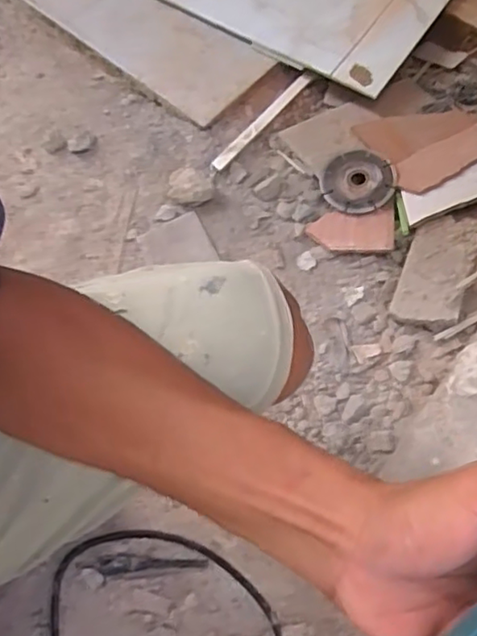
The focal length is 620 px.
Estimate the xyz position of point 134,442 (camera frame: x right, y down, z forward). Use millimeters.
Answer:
(-52, 63, 347)

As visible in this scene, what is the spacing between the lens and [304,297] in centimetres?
76.0

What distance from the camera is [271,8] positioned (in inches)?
36.28

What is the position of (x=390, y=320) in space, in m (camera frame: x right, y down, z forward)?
(0.178, 0.001, 0.714)

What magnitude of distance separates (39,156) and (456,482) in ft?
2.66

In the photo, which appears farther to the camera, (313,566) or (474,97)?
(474,97)

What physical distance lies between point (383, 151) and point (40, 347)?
0.60 metres

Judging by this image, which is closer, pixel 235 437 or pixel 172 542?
pixel 235 437

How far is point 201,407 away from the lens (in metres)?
0.34

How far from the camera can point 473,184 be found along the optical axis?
754 mm

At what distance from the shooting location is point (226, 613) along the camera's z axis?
2.135ft

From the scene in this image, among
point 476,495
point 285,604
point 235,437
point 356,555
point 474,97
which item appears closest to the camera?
point 476,495

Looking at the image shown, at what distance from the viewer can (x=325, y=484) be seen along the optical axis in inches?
12.58

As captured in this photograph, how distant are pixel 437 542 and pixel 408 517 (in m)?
0.02

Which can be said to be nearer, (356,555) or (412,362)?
(356,555)

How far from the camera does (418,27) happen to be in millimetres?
861

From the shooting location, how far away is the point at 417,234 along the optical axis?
0.74 m

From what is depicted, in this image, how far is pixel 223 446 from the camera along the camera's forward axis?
1.096ft

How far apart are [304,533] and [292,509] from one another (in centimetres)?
1.2

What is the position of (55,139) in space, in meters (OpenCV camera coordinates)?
(-0.263, -0.265, 0.924)

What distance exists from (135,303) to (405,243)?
0.44m

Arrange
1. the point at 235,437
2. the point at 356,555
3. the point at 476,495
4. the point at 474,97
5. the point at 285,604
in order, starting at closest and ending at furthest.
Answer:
the point at 476,495
the point at 356,555
the point at 235,437
the point at 285,604
the point at 474,97

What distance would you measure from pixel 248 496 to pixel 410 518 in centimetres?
8.3
